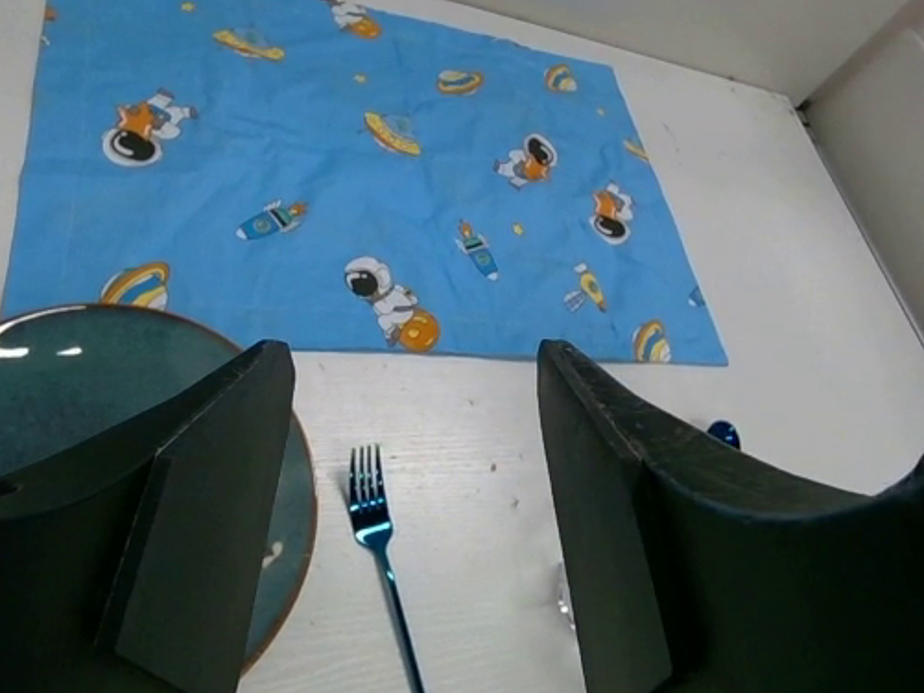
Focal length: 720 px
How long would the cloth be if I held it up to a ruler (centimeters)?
54.2cm.

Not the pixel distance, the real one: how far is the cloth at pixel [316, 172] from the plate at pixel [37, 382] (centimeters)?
24.8cm.

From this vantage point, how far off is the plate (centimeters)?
36.9cm.

